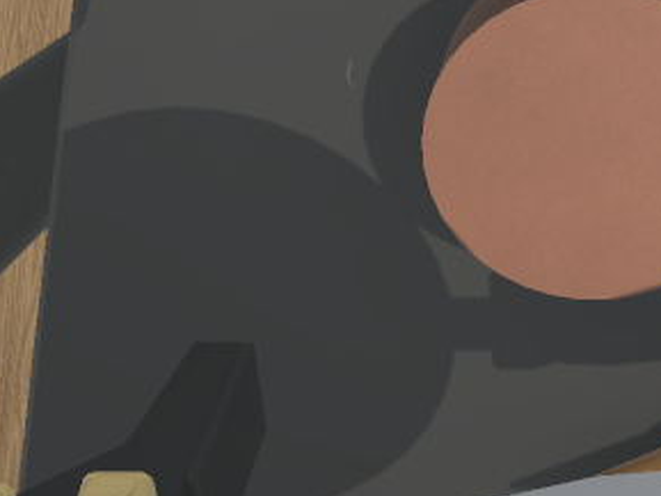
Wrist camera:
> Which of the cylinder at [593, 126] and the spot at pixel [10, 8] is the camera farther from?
spot at pixel [10, 8]
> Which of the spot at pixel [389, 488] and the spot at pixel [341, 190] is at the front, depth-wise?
spot at pixel [341, 190]
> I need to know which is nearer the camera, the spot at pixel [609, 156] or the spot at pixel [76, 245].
spot at pixel [609, 156]
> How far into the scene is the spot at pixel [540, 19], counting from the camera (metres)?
0.142
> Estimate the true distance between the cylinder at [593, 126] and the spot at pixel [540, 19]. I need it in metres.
0.018
